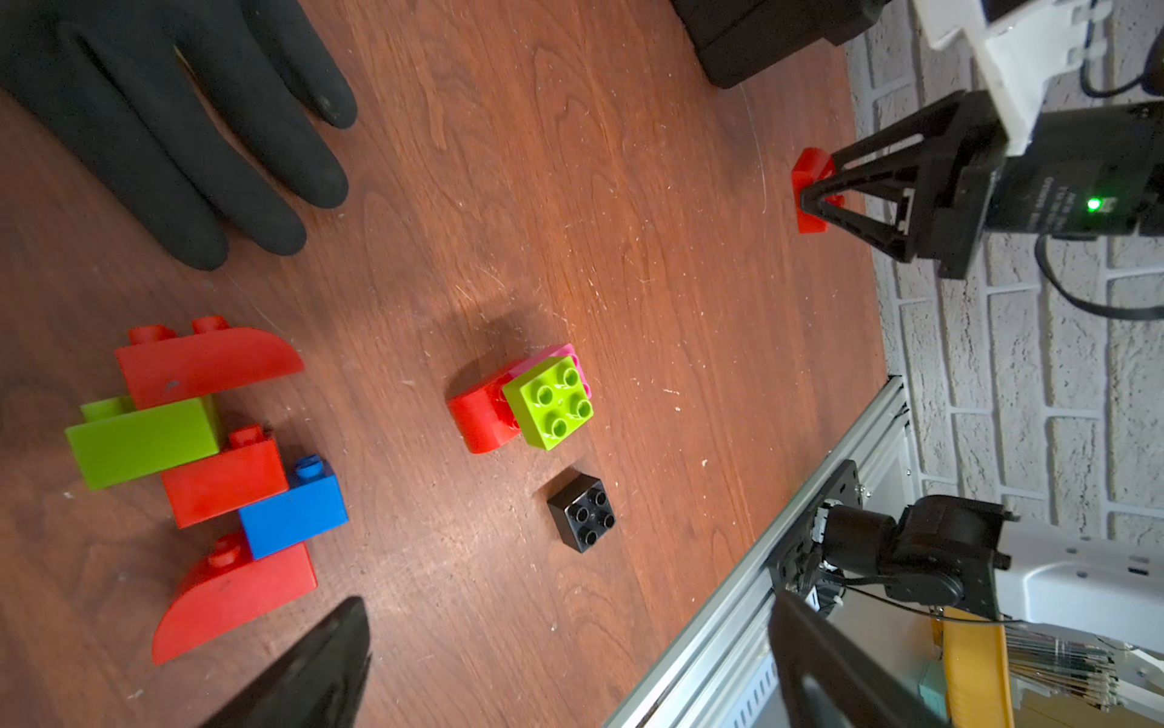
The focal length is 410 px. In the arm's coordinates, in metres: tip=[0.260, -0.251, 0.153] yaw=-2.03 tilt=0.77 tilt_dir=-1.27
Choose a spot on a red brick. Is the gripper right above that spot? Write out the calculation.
Red brick: at (804, 216)
Spot straight below the gripper: (414, 484)
Offset right in the picture: about 0.297 m
Offset up in the picture: about 0.179 m
Picture right, in the arm's axes = (cos(yaw), sin(yaw)) = (cos(-2.03), sin(-2.03)) = (-0.443, -0.896)
Picture up, in the arm's axes = (-sin(yaw), cos(yaw)) = (0.896, -0.443)
Move = offset right * picture right + offset up * picture up = 0.297 * (-0.443, -0.896) + 0.179 * (0.896, -0.443) = (0.029, -0.345) m
Goal = tip + move = (0.260, -0.251) + (0.029, -0.345) = (0.289, -0.596) m
Distance to move = sqrt(0.029^2 + (-0.345)^2) = 0.346 m
Lined up (within 0.02 m)? 0.346 >= 0.02, so no
